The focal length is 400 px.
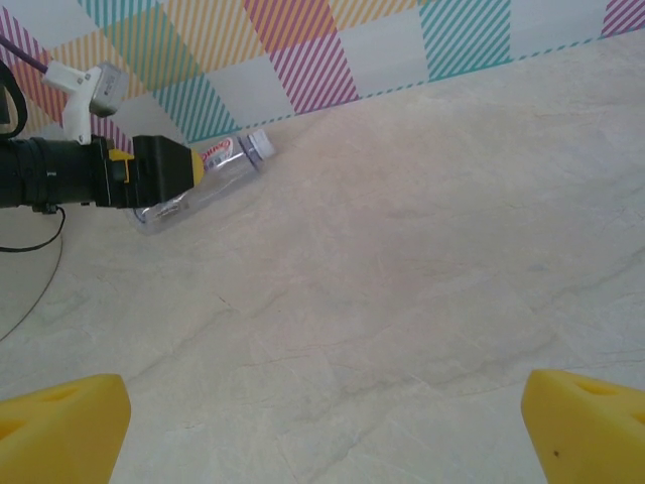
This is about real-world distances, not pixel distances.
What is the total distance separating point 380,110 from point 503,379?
12.43 inches

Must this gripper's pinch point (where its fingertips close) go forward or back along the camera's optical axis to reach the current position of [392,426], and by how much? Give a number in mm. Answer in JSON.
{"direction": "forward", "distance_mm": 178}

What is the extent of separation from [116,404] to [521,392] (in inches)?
9.85

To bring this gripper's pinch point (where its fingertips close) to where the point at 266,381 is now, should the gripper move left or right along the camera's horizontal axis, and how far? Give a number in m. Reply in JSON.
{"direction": "left", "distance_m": 0.043}

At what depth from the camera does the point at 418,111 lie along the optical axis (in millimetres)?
432

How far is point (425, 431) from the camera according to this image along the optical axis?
0.262 meters

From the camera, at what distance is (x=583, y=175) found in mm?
322

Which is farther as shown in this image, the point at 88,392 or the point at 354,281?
the point at 354,281

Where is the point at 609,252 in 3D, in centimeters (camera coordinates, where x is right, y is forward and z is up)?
(21.0, 28.2, -0.7)

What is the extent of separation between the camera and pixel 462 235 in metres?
0.331

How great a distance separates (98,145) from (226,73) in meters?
0.208

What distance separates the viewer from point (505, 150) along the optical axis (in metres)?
0.363

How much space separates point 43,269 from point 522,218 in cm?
54.9

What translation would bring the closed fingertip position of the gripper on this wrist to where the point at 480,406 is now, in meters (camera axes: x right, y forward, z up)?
(0.105, 0.166, -0.072)

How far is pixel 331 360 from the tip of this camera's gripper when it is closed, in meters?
0.227

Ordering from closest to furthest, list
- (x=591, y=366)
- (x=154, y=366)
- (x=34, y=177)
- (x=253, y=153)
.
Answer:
1. (x=591, y=366)
2. (x=34, y=177)
3. (x=154, y=366)
4. (x=253, y=153)

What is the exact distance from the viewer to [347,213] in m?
0.389

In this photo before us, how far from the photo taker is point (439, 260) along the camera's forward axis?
32.6 cm

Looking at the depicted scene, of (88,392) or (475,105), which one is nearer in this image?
(88,392)

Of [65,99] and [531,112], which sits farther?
[65,99]

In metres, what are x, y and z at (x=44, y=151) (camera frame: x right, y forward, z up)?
(-0.225, 0.323, 0.076)

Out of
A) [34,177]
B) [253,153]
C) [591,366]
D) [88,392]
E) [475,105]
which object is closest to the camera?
[88,392]

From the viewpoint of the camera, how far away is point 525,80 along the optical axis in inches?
15.81

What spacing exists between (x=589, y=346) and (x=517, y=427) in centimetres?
7.1

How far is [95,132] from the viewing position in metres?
0.588

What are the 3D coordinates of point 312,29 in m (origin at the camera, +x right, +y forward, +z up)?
(-0.005, 0.434, 0.236)

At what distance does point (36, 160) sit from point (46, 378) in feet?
0.773
